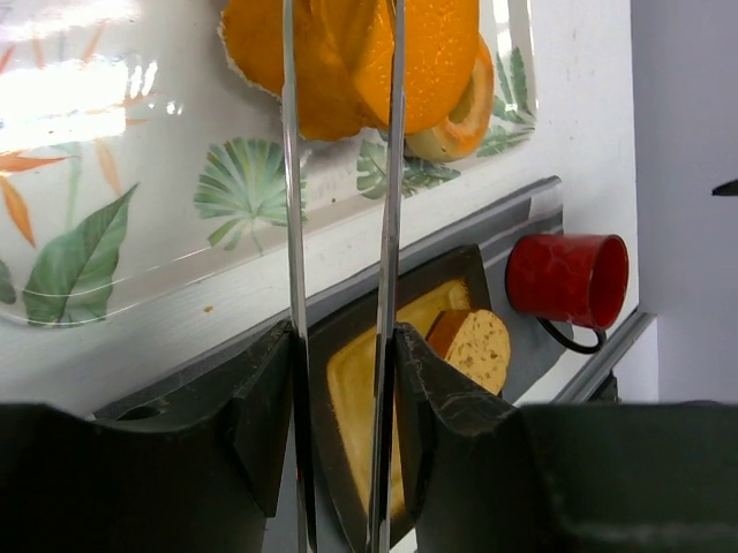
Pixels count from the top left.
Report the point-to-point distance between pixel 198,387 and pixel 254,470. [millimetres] 20 millimeters.
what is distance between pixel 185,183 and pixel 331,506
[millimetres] 241 millimeters.
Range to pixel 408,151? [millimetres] 333 millimeters.
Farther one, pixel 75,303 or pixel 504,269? Pixel 504,269.
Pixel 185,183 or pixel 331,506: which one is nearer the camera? Pixel 185,183.
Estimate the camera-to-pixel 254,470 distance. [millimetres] 91 millimeters.
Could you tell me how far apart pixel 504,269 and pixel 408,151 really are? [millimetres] 176 millimeters.
